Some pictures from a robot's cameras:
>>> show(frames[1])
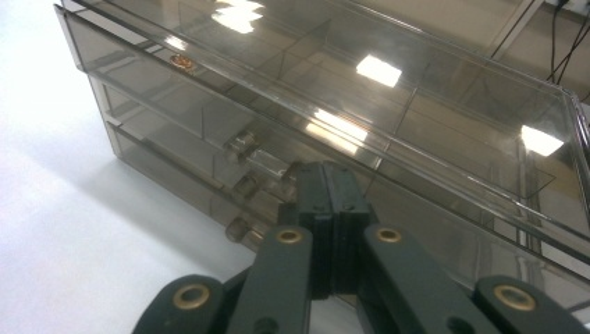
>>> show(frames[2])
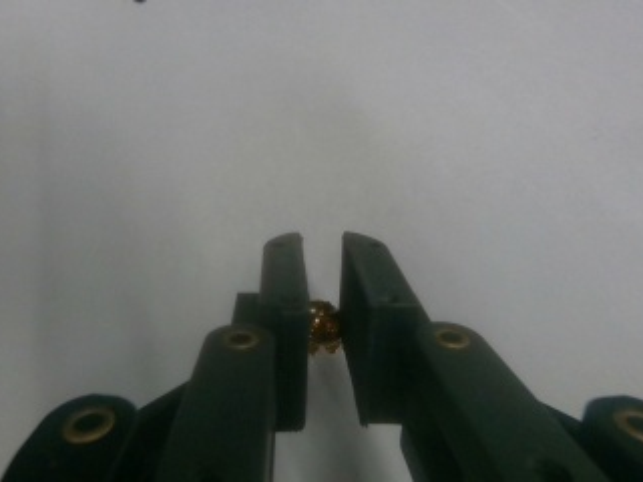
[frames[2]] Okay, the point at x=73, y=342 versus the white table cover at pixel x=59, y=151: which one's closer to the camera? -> point at x=73, y=342
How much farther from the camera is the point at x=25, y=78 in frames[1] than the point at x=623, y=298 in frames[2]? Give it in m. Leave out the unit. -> 0.105
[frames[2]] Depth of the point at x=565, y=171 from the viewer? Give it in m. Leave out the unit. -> 0.161
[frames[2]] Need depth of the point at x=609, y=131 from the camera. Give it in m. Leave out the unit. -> 0.174
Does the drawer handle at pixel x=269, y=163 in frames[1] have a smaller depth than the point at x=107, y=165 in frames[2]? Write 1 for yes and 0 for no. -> 1
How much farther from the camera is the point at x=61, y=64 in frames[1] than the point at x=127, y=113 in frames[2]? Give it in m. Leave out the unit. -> 0.085
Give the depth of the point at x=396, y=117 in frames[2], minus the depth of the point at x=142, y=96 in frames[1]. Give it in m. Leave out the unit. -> 0.023
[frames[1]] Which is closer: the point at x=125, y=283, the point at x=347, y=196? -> point at x=347, y=196
